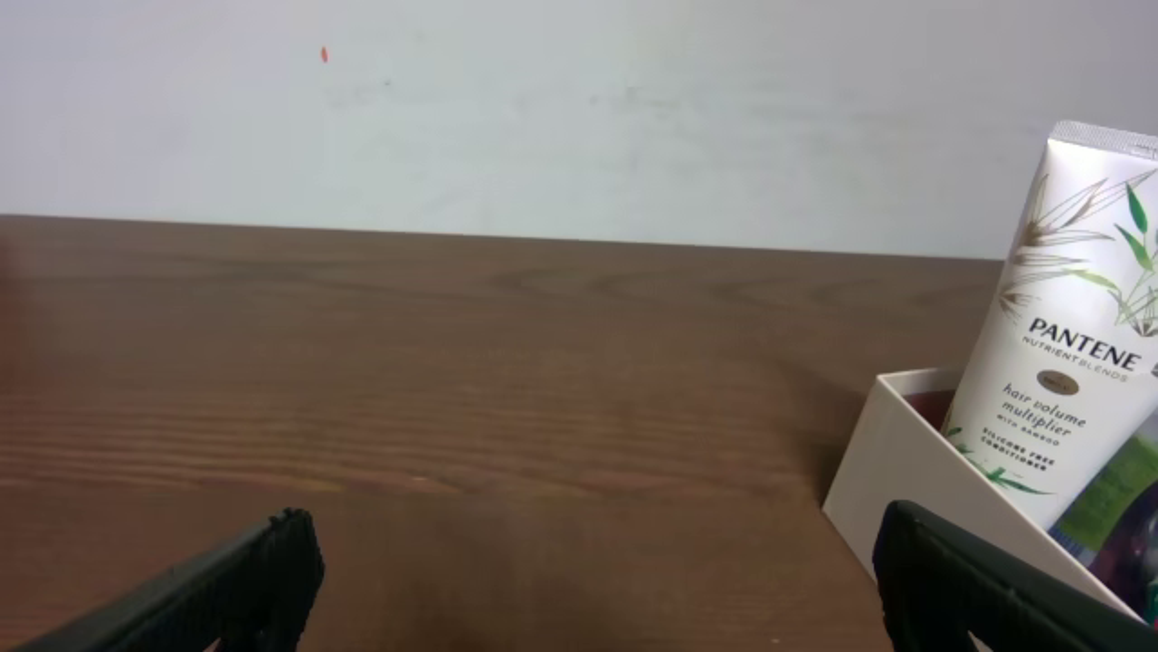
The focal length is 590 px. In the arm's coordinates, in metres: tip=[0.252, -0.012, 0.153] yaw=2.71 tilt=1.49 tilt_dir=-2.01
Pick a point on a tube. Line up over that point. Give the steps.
Tube: pixel (1061, 317)
Where the gripper would land: below the picture
Error right in the picture ≈ 0.177 m
Error up in the picture ≈ 0.121 m
Picture right, in the arm's axes = (cos(yaw), sin(yaw)) = (cos(2.71), sin(2.71)) = (-0.908, 0.418)
Picture up, in the arm's axes = (-sin(yaw), cos(yaw)) = (-0.418, -0.908)
Move = error right × picture right + error up × picture up = 0.177 × (-0.908, 0.418) + 0.121 × (-0.418, -0.908) = (-0.211, -0.036) m
Target = tip + move = (0.252, -0.012) + (-0.211, -0.036) = (0.041, -0.048) m
Distance to move = √((-0.211)² + (-0.036)²) = 0.214 m
Lined up before the move (within 0.02 m)? 0.214 ≥ 0.02, so no
